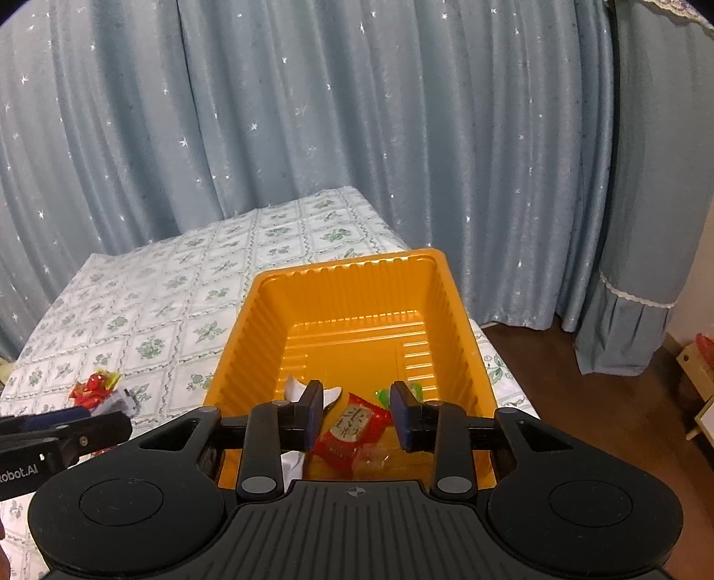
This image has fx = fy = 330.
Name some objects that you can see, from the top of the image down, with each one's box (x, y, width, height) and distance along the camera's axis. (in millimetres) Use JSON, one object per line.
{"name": "blue curtain", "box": [0, 0, 613, 356], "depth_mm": 798}
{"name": "orange plastic bin", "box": [205, 249, 291, 236], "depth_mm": 377}
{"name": "red snack packet", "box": [69, 369, 52, 42], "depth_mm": 338}
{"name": "green plastic object", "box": [375, 382, 48, 28], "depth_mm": 291}
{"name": "red snack packet", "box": [312, 394, 79, 83], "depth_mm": 243}

